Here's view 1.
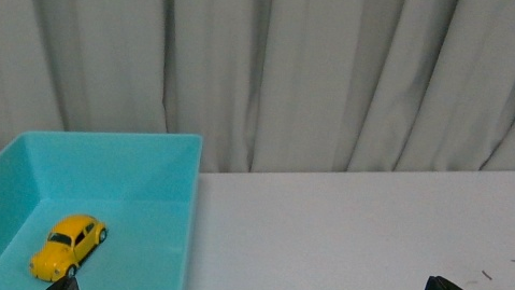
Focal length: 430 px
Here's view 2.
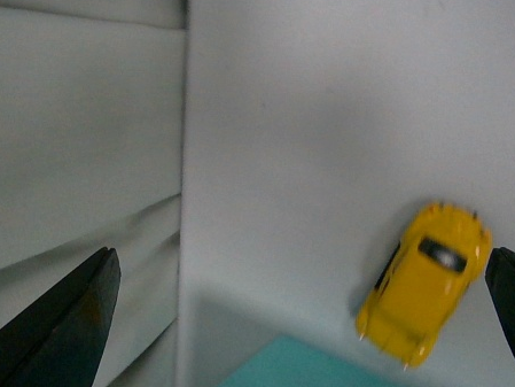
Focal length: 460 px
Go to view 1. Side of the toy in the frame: left.
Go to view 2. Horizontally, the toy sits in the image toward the right.
